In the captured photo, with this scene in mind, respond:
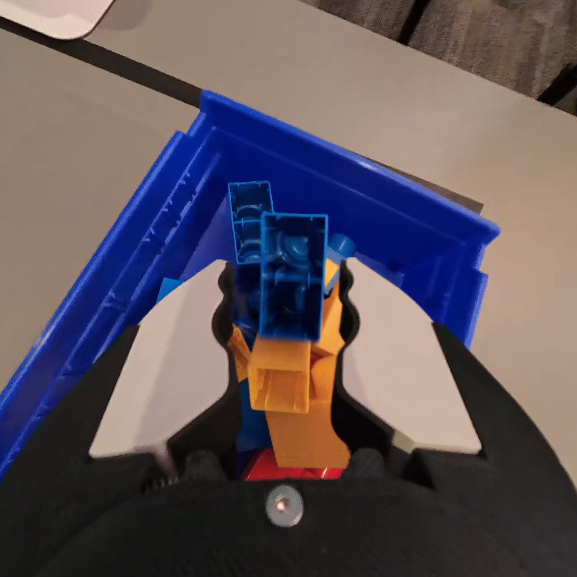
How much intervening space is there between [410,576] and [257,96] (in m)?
0.372

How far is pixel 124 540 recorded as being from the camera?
4.7cm

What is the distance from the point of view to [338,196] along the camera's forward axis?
0.240 m

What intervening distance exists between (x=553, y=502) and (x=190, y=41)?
0.430 metres

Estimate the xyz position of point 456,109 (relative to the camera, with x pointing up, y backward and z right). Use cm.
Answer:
(19.9, -35.1, 18.7)

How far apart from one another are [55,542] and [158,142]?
32.3 cm

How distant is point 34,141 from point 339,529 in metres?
0.380

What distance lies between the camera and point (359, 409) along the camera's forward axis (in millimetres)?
70

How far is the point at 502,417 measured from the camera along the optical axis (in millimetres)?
68

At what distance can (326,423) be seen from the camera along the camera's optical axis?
0.185m

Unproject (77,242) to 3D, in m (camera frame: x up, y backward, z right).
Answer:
(0.040, -0.276, -0.182)

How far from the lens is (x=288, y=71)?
33.7 cm

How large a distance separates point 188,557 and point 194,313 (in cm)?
6.2

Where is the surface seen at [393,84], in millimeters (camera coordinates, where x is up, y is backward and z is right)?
(226, -349, 116)

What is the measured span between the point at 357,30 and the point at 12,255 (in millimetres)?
419

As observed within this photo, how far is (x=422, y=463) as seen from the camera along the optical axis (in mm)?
61

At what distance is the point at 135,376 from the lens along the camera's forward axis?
0.078 metres

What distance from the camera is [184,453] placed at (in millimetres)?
66
